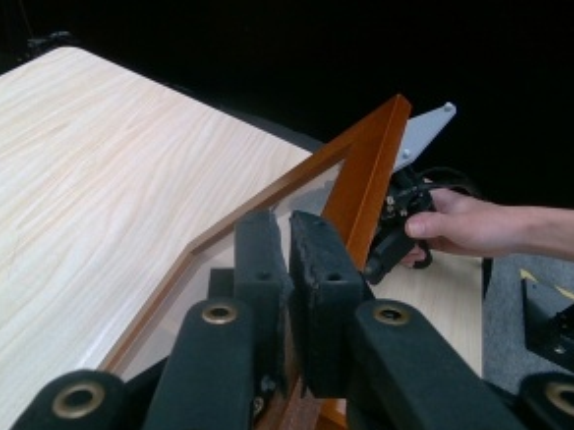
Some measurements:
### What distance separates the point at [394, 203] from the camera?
36.7 cm or so.

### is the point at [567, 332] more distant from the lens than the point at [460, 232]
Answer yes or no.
Yes.

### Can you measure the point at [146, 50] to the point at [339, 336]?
~105.9 cm

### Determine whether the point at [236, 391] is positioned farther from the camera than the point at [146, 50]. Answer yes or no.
No.

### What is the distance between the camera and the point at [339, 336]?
8.0 cm, roughly.

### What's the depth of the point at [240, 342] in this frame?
Looks like 6.5 cm.

